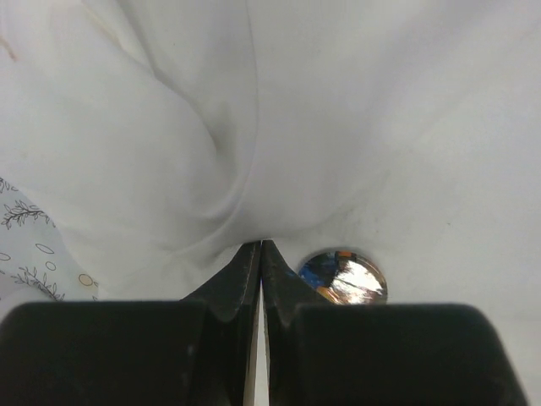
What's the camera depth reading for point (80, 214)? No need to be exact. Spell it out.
Seventeen centimetres
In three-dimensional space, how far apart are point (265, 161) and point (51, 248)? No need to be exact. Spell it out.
Fourteen centimetres
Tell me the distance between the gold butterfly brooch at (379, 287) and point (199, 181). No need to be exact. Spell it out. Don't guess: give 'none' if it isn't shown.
none
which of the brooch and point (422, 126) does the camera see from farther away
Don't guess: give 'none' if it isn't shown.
The brooch
